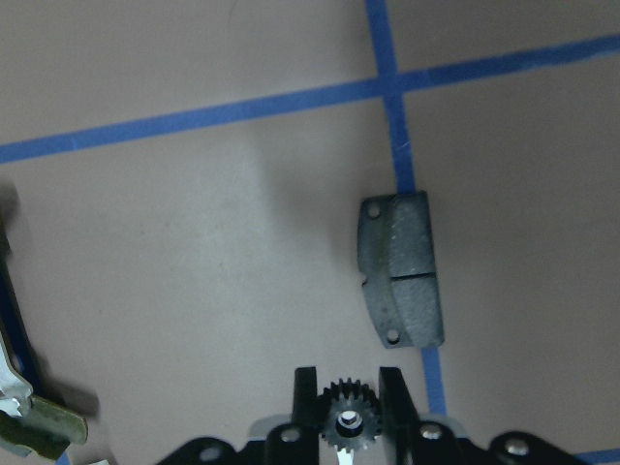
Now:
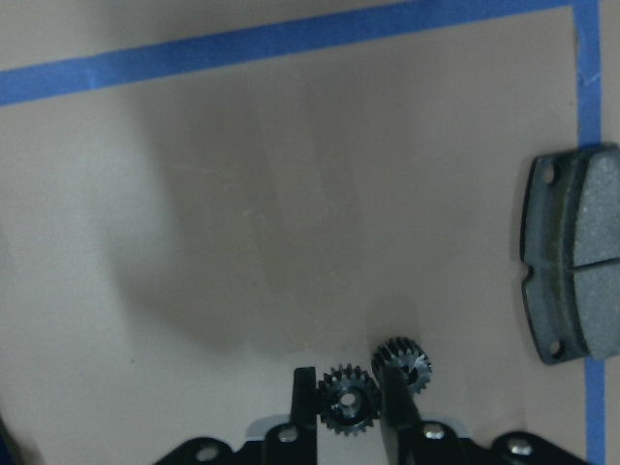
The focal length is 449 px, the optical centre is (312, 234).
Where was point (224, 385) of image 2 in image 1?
[159, 337]
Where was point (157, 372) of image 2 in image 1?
[118, 325]
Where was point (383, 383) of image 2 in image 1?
on the gripper
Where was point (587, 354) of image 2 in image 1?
[410, 341]
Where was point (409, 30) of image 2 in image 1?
[266, 118]
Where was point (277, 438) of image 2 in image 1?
on the gripper
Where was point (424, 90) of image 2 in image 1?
[279, 155]
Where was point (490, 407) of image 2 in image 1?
[346, 375]
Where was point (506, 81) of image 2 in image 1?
[337, 148]
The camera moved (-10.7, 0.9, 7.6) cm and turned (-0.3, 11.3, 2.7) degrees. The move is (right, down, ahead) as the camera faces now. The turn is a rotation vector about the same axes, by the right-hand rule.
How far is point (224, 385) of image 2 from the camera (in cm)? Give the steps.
In image 1: (159, 337)
Lens distortion: small
Corrected for the turn = (159, 337) rotated by (0.3, -11.3, -2.7) degrees = (58, 354)
Disparity in x = 58 − 224 = -166 px
Pixels from centre = 58 − 312 = -254 px
Depth = (focal length × move right − pixels from centre × move ahead) / disparity = (449 × (-10.7) − (-254) × 7.6) / (-166) = (-4804.3 − (-1930.4)) / (-166) = -2873.9 / (-166) = 17.3 cm
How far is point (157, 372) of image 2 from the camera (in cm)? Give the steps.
In image 1: (118, 325)
Lens distortion: small
Corrected for the turn = (118, 325) rotated by (0.3, -11.3, -2.7) degrees = (7, 345)
Disparity in x = 7 − 157 = -150 px
Pixels from centre = 7 − 312 = -305 px
Depth = (focal length × move right − pixels from centre × move ahead) / disparity = (449 × (-10.7) − (-305) × 7.6) / (-150) = (-4804.3 − (-2318)) / (-150) = -2486.3 / (-150) = 16.6 cm
